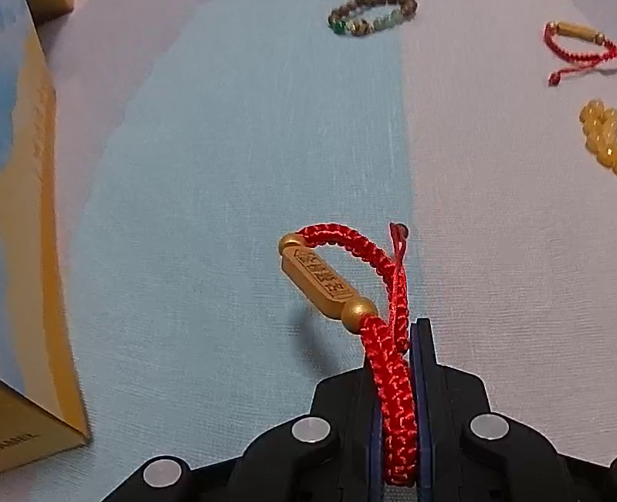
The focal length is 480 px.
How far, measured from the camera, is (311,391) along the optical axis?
0.484 feet

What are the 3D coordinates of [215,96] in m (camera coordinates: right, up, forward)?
(-0.053, 0.082, 0.244)

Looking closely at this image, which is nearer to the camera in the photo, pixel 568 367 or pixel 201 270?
pixel 568 367

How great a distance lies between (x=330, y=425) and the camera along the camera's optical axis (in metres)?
0.08

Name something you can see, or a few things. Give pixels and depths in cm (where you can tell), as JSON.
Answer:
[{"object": "gold tube", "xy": [344, 293], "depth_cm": 11.3}, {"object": "yellow bead bracelet", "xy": [614, 139]}]

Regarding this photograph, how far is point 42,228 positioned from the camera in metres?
0.18

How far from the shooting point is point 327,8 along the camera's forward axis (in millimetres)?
305

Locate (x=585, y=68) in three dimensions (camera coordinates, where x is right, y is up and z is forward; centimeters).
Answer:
(16.6, 11.2, 23.8)

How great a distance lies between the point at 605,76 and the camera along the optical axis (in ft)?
0.78

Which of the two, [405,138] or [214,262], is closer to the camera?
[214,262]

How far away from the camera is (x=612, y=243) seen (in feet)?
0.55

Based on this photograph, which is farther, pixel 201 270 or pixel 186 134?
pixel 186 134

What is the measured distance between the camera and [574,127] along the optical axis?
209mm

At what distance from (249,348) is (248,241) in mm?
45

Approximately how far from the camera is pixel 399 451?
0.276 ft

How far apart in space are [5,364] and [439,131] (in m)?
0.20

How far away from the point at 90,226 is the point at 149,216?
0.097ft

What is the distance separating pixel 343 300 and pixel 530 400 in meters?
0.08
